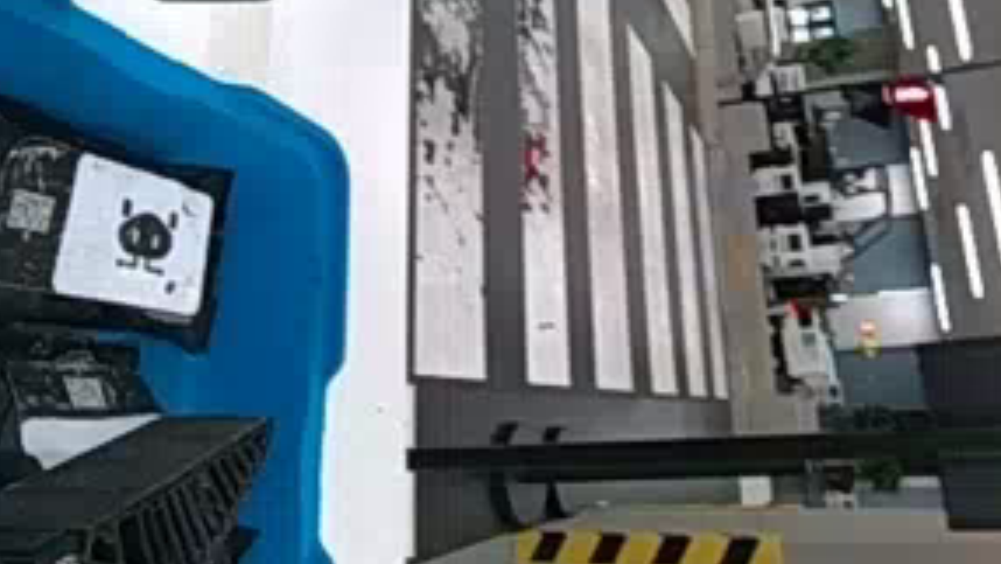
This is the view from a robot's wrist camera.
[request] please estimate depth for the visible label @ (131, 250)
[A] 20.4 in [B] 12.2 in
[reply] B
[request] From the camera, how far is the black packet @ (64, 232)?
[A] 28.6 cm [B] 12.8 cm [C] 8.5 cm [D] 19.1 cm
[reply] A
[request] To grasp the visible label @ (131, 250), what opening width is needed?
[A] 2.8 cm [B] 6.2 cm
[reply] B
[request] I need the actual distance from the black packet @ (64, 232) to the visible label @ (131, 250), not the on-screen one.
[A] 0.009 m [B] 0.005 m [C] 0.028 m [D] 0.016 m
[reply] C
